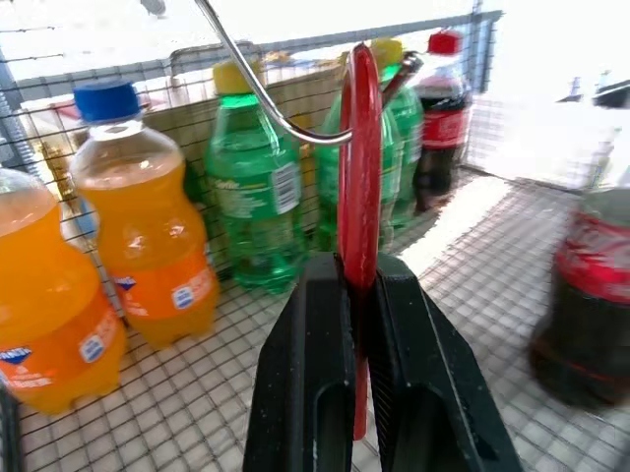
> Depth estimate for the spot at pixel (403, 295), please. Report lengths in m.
0.071 metres
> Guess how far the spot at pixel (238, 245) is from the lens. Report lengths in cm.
29.2 centimetres
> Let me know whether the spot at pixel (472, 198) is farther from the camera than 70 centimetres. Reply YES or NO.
NO
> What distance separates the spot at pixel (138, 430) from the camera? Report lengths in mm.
225 millimetres
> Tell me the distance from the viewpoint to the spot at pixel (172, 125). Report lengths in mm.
281 millimetres
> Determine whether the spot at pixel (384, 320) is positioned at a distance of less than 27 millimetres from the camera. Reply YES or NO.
NO
